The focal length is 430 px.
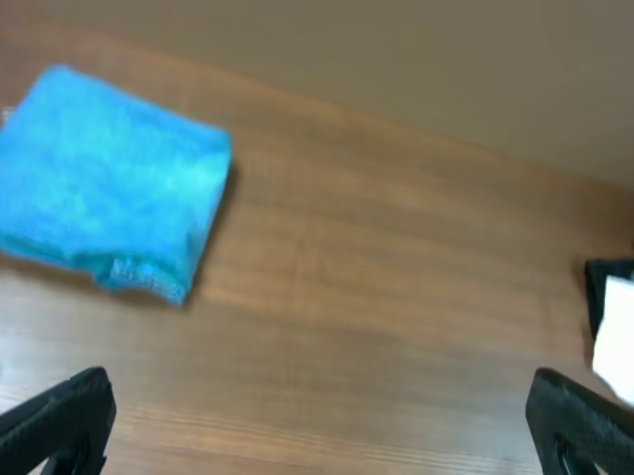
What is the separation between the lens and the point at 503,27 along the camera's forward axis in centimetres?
56.6

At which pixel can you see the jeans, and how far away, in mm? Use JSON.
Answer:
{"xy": [87, 186], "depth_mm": 444}

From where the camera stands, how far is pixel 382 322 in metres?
0.518

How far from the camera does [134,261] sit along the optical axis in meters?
0.409

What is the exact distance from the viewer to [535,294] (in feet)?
2.008

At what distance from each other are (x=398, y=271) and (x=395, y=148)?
22.4 centimetres

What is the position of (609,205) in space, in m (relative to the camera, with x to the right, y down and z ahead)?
(0.541, -0.060, 0.776)

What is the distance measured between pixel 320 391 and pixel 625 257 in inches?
23.43

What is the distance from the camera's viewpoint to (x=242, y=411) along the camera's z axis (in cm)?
42.3

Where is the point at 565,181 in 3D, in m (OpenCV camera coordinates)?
(0.455, -0.103, 0.771)

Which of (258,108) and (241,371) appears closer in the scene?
(241,371)

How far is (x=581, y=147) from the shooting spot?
73.4 centimetres

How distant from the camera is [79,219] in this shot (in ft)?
1.383

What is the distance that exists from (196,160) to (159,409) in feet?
0.905

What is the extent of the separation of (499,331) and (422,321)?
115 mm

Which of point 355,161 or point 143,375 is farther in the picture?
point 355,161

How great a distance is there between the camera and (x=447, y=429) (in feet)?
1.548

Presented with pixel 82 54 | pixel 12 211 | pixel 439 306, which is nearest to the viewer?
pixel 12 211
